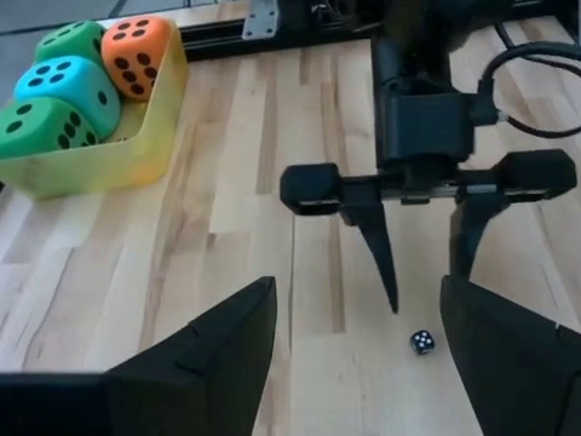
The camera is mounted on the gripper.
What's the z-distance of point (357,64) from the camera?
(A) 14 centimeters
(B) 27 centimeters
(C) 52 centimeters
(C) 52 centimeters
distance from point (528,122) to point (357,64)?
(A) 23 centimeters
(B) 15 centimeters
(A) 23 centimeters
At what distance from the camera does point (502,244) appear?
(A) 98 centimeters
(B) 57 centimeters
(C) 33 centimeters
(C) 33 centimeters
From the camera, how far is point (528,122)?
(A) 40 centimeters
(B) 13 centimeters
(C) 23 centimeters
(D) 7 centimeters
(A) 40 centimeters
